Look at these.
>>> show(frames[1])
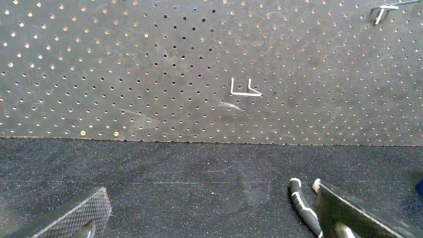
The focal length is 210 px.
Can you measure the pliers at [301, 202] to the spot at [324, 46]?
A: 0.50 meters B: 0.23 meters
B
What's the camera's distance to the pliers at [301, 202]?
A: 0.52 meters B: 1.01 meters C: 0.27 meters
C
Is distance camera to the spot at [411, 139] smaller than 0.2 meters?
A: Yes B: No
B
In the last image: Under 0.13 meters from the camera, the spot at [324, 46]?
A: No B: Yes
A
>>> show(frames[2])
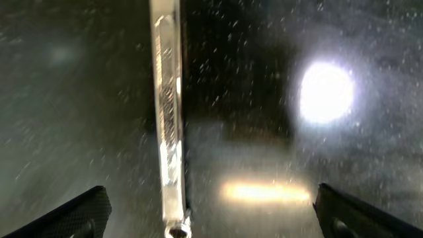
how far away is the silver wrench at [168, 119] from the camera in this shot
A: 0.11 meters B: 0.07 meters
A
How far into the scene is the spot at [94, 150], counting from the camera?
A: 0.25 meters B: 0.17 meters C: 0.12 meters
C
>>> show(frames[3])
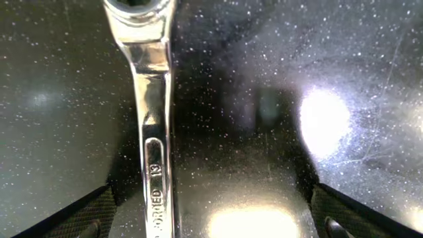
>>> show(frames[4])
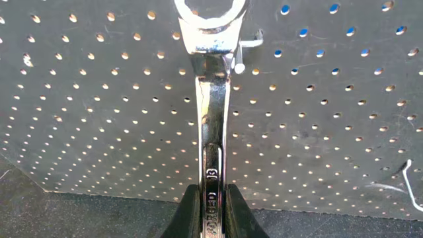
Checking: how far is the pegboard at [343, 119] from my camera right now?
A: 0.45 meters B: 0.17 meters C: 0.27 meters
B
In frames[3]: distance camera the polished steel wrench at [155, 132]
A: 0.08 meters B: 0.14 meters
A
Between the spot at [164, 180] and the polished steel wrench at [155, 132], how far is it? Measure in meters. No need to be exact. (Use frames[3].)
0.02 meters
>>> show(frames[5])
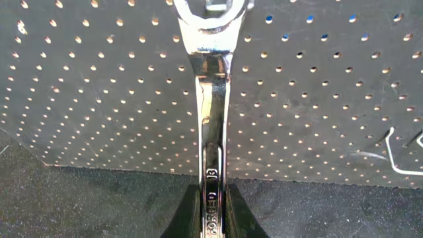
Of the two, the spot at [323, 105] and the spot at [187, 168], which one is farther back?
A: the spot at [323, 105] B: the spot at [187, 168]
B
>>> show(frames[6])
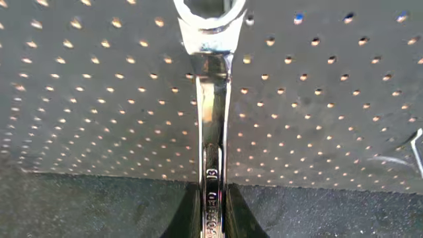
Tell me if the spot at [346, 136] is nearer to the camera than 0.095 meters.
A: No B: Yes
A
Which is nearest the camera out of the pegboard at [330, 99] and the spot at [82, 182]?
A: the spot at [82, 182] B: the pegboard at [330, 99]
B
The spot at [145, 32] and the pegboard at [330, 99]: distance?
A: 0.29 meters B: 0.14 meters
B
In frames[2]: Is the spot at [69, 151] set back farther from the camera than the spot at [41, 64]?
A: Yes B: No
A
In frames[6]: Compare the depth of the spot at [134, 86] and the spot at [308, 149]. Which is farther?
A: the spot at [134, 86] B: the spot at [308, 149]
B
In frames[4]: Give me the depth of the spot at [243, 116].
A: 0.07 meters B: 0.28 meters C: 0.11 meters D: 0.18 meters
D
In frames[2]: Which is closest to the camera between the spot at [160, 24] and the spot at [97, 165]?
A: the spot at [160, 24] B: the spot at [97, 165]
A
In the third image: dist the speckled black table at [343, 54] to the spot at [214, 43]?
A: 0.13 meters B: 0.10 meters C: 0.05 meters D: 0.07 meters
C
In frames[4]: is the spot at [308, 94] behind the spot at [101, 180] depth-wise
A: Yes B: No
B
